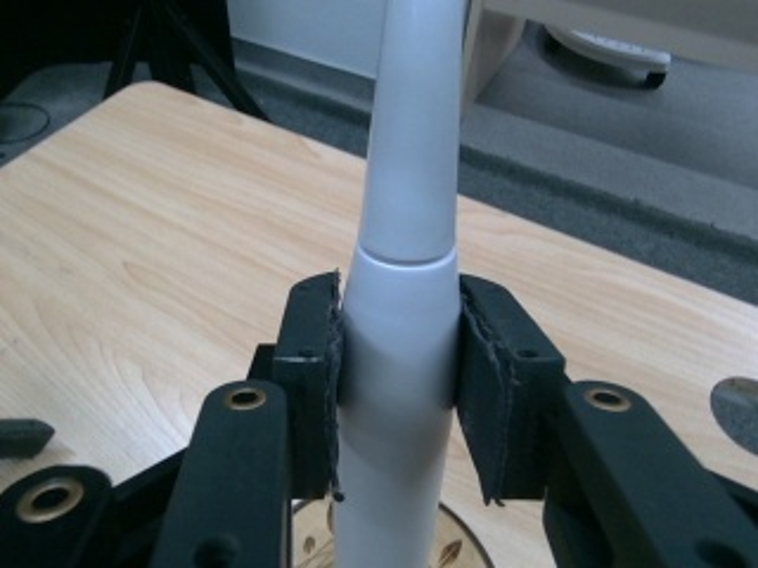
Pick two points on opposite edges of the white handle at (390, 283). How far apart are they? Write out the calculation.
Physical size ~ 1.9 cm
Edge pixels: (347, 282), (458, 285)
Size in the image = sqrt((458 - 347)**2 + (285 - 282)**2) = 111 px
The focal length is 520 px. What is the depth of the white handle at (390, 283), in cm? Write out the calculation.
Depth = focal length * physical size / size in the image = 520 * 1.9 / 111 = 8.9 cm
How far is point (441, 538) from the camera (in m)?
0.16
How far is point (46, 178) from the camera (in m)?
0.40
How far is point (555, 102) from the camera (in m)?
1.51
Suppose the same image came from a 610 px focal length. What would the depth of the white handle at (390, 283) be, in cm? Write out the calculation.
Depth = focal length * physical size / size in the image = 610 * 1.9 / 111 = 10.4 cm
